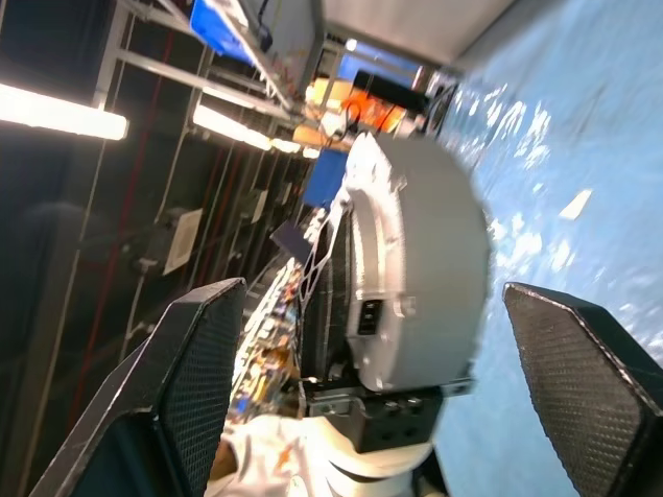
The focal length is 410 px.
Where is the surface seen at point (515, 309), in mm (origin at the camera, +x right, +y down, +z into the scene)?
(44, 15, 100)

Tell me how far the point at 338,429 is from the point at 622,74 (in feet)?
1.208

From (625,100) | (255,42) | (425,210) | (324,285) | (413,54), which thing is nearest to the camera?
(425,210)

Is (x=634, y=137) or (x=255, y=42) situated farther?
(x=255, y=42)

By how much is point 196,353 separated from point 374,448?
94 millimetres

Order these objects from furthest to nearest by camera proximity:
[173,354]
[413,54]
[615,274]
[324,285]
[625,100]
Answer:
1. [413,54]
2. [625,100]
3. [615,274]
4. [324,285]
5. [173,354]

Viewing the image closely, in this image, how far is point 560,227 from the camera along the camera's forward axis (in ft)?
1.135

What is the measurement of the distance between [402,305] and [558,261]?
0.936 ft

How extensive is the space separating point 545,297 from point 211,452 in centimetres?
7.5

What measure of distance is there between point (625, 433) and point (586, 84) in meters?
0.425

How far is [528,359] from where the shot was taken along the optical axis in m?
0.095

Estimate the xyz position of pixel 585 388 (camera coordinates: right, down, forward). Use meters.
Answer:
(0.044, 0.025, 0.073)

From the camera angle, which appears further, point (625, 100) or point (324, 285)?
point (625, 100)

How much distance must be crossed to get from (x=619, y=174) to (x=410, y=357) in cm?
28.4

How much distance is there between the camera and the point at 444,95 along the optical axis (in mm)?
1013

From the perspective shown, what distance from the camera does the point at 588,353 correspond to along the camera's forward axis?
73 millimetres

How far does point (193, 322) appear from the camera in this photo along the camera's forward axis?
2.95 inches

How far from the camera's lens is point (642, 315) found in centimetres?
23.4

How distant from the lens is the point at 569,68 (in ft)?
1.439

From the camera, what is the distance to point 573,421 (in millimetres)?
76

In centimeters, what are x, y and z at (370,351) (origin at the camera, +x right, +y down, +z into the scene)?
(1.1, 3.0, 12.1)

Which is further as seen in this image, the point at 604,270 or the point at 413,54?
the point at 413,54

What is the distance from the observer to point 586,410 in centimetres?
7.3
